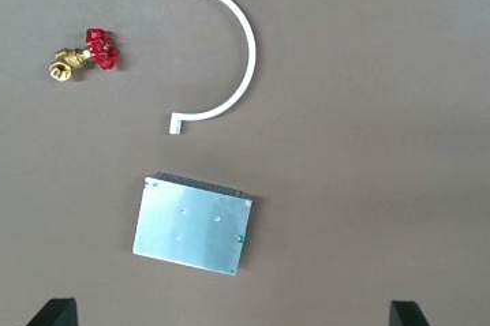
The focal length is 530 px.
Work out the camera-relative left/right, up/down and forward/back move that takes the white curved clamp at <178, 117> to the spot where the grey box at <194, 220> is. right by 1.9 cm, down by 12.3 cm, forward by 0.3 cm
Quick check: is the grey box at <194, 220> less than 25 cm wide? yes
